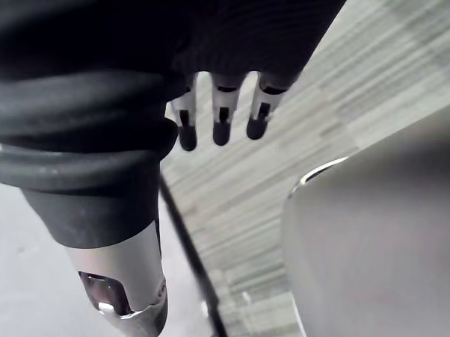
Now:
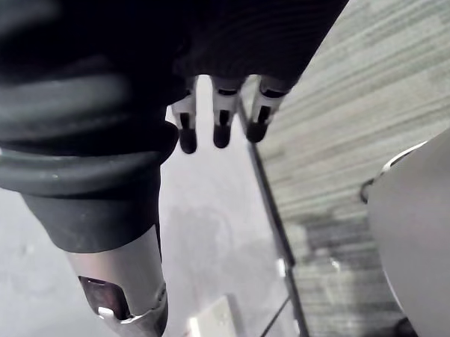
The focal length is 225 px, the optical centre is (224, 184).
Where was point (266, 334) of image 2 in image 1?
out of view
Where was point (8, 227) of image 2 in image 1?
out of view
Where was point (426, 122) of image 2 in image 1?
[284, 176]
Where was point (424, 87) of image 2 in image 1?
[278, 150]
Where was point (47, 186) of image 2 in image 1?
on the gripper
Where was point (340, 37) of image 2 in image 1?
hidden
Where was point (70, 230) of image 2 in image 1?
on the gripper
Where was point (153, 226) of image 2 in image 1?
on the gripper
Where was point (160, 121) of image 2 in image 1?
on the gripper
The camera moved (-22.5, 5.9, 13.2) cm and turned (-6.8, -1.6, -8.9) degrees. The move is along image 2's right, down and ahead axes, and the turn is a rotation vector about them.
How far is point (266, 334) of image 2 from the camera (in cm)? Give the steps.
In image 1: out of view, so can't triangulate
Depth by eye ≈ 41.6 cm
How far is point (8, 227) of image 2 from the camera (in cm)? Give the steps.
In image 1: out of view, so can't triangulate
Depth by eye ≈ 16.4 cm
